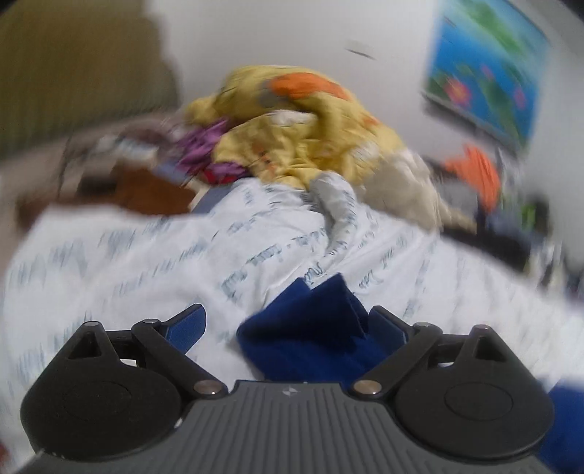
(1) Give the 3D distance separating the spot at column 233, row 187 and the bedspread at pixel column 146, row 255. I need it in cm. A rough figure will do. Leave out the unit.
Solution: 22
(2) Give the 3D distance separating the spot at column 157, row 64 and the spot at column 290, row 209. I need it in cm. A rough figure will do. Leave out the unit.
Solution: 127
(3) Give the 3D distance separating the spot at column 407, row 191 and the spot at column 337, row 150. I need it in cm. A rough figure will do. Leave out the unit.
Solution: 18
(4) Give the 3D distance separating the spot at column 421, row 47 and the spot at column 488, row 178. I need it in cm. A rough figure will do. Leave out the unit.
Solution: 117
